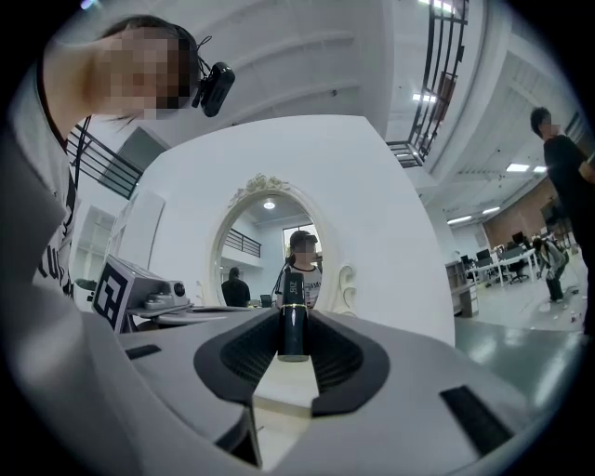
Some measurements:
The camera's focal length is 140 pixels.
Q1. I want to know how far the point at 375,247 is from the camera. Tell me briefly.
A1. About 16.4 inches from the camera.

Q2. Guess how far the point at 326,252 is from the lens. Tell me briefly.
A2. Close to 16.3 inches.

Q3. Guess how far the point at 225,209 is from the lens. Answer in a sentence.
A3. I'd estimate 22.7 inches.

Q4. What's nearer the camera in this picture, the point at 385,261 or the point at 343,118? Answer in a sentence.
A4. The point at 385,261 is closer to the camera.

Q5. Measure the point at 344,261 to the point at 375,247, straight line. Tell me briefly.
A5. Around 4.5 inches.

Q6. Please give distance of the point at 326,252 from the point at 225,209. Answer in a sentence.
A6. I'd say 18.6 inches.

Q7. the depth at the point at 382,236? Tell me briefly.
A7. Estimated at 16.6 inches.

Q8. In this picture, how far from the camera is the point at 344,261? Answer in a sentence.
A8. It's about 15.9 inches away.

